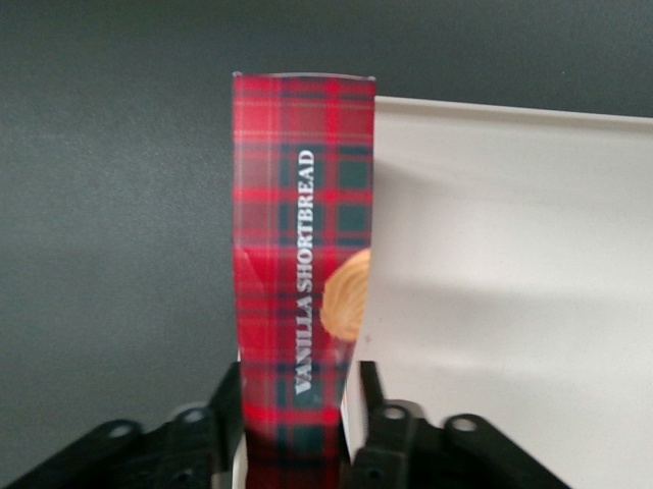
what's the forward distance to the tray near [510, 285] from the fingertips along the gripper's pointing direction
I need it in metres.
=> 0.063 m
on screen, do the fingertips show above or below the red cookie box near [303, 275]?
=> Below
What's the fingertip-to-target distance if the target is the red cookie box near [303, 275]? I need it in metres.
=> 0.072 m
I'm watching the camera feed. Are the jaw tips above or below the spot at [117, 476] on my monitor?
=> Above
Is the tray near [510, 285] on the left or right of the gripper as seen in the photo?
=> Right
